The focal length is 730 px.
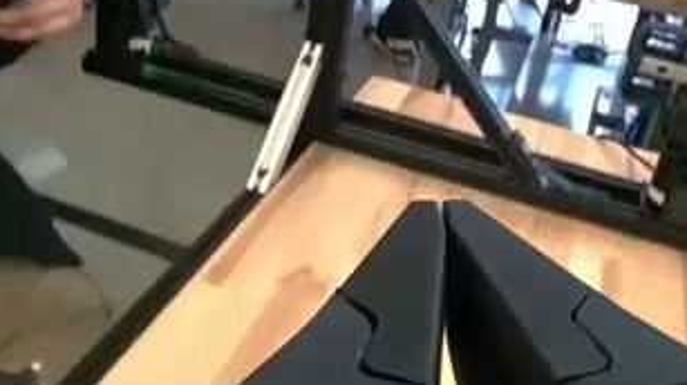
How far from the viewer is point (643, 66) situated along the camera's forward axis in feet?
1.524

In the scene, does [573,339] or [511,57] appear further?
[511,57]

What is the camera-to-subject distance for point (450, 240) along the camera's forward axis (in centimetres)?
9.1

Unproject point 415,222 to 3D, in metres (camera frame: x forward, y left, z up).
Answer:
(0.097, -0.010, -0.004)

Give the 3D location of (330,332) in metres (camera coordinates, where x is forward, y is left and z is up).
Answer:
(0.068, 0.001, -0.013)

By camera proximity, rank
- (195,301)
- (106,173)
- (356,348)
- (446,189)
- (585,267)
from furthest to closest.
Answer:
(106,173) → (446,189) → (585,267) → (195,301) → (356,348)

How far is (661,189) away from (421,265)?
647mm

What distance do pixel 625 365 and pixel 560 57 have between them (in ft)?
9.455

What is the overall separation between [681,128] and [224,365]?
0.427m

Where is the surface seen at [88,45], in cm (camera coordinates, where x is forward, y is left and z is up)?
(81.8, 28.4, 16.5)

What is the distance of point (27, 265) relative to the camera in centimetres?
77.1

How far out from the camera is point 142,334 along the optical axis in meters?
0.518

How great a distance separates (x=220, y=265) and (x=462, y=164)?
0.264m

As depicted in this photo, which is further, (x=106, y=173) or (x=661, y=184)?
(x=106, y=173)

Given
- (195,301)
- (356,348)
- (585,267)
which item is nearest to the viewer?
(356,348)

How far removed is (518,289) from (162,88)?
766 mm

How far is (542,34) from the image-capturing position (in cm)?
278.0

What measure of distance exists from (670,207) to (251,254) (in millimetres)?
381

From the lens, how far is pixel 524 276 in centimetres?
7.9

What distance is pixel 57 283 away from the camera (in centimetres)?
76.6

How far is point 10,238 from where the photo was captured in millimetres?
765

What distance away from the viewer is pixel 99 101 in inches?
91.35

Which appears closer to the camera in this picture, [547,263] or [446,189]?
[547,263]
